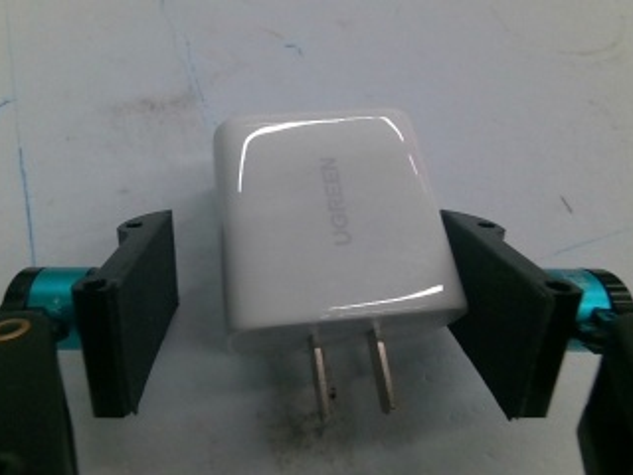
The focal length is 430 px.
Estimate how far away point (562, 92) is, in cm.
14.1
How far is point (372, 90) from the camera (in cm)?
13.8
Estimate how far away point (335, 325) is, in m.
0.081
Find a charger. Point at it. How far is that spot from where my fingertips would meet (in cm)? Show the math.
Where the fingertips would meet: pixel (303, 265), depth: about 11.4 cm
Charger: pixel (341, 268), depth: about 8.1 cm
Ahead = object depth - fingertip depth = 8.1 - 11.4 = -3.3 cm
Right of the fingertips: about 0.4 cm
Down from the fingertips: about -0.2 cm
Distance = sqrt(ahead^2 + right^2 + down^2) = sqrt((-3.3)^2 + 0.4^2 + (-0.2)^2) = 3.3 cm
